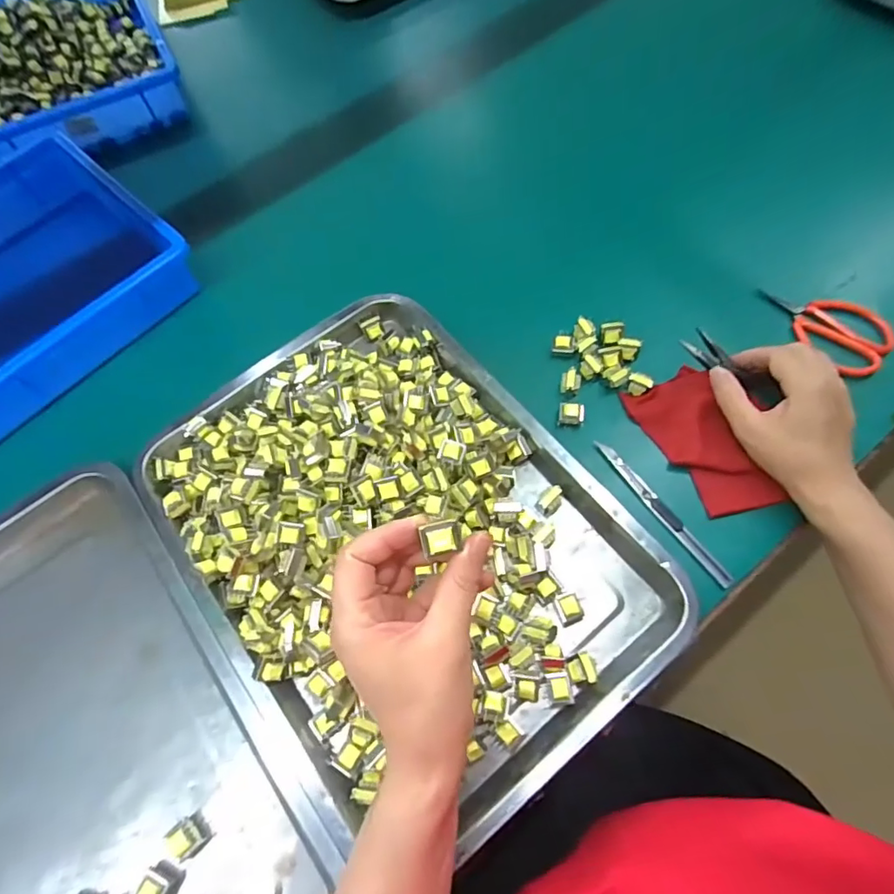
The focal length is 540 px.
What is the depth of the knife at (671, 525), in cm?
42.1
